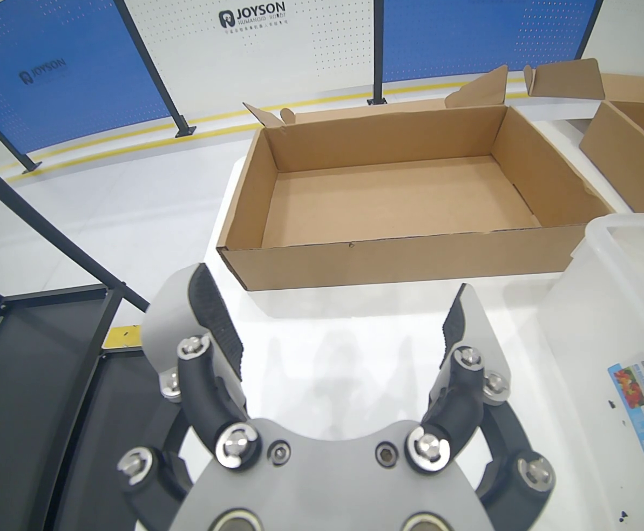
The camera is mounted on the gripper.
[request] Determine whether the point at (171,224) is positioned at a distance of less than 290 centimetres from the camera.
Options: Yes | No
[reply] Yes
[request] Let me know the depth of the point at (109,468).
Options: 57 centimetres | 6 centimetres | 28 centimetres | 13 centimetres
[reply] 57 centimetres
[request] Along the viewing direction, how far away is the point at (202,373)?
Options: 2 centimetres | 14 centimetres | 4 centimetres | 8 centimetres
[reply] 8 centimetres
[request] depth check: the point at (199,35) vs the point at (542,396), which is farther
Options: the point at (199,35) | the point at (542,396)
[reply] the point at (199,35)
[request] What's the z-distance of the point at (155,46) from the camera?
Options: 143 centimetres | 69 centimetres
[reply] 143 centimetres
